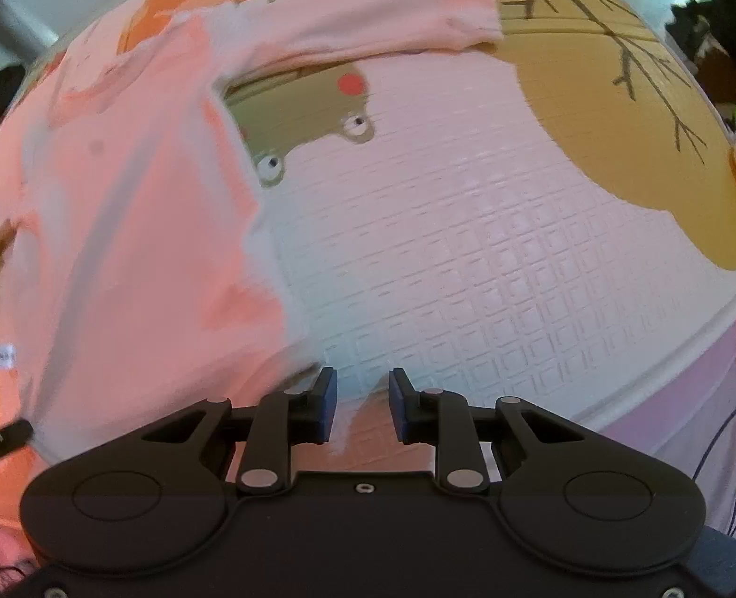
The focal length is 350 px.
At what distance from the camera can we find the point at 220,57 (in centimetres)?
20.6

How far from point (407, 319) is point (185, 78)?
0.245 meters

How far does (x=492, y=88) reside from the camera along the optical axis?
0.680 feet

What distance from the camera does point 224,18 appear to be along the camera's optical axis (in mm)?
213

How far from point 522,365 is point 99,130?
0.359 metres

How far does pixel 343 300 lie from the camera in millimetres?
186

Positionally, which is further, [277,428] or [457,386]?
[457,386]

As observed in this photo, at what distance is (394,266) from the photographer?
18.7cm

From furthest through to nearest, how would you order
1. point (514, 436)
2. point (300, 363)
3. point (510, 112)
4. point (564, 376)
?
1. point (510, 112)
2. point (564, 376)
3. point (300, 363)
4. point (514, 436)

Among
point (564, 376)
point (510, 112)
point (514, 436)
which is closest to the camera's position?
point (514, 436)

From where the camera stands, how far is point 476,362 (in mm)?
177

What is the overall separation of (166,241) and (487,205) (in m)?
0.191

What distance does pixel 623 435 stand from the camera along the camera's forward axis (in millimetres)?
163

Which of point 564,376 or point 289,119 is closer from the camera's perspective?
point 564,376

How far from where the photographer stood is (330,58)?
0.213 meters

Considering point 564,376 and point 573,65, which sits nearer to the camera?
point 564,376

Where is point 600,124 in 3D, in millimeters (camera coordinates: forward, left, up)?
(199, -178, 131)

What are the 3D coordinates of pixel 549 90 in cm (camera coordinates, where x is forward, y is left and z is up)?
(20.6, -13.8, 15.8)

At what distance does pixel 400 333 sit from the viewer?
0.181 m

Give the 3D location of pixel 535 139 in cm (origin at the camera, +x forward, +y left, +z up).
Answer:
(19.9, -11.2, 10.6)

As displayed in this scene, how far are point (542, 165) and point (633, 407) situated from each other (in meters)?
0.165

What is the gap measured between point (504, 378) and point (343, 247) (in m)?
0.113

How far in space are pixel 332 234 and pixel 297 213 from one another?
0.082 feet
